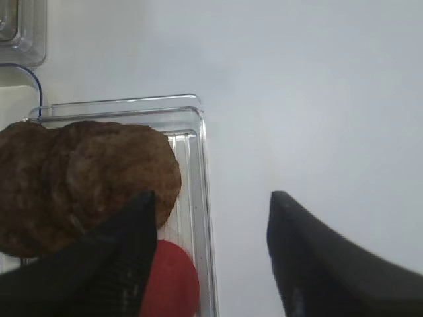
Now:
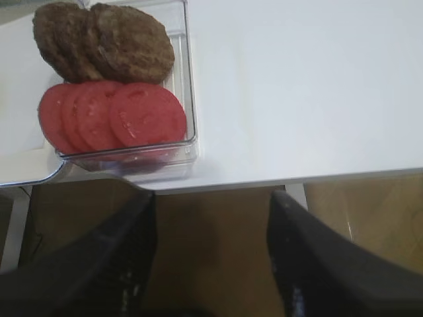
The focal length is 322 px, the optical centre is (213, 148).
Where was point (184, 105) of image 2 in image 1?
[195, 257]
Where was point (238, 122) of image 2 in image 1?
[267, 283]
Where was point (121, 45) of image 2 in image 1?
[106, 206]
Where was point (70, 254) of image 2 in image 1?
on the gripper
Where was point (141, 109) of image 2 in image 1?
hidden
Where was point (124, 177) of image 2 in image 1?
out of view
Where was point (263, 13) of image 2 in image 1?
[306, 100]
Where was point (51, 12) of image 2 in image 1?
out of view
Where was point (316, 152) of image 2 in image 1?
out of view
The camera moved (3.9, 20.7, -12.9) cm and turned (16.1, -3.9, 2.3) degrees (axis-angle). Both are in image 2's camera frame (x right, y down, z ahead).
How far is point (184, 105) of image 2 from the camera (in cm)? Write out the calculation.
In image 1: (195, 257)
Lens distortion: small
With the camera's turn undone = (195, 257) rotated by (-16.1, 3.9, -2.3) degrees = (223, 372)
Shift in y = 372 - 105 = 267 px
Pixels from centre = 372 - 148 = 224 px
Depth = (focal length · move down - pixels from centre · move ahead) / shift = (322 · 20.7 - 224 · (-12.9)) / 267 = (6665.4 - (-2889.6)) / 267 = 9555 / 267 = 35.8 cm
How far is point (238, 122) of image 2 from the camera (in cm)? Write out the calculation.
In image 1: (267, 283)
Lens distortion: small
With the camera's turn undone = (267, 283) rotated by (-16.1, 3.9, -2.3) degrees = (311, 407)
Shift in y = 407 - 122 = 285 px
Pixels from centre = 407 - 148 = 259 px
Depth = (focal length · move down - pixels from centre · move ahead) / shift = (322 · 20.7 - 259 · (-12.9)) / 285 = (6665.4 - (-3341.1)) / 285 = 10006.5 / 285 = 35.1 cm
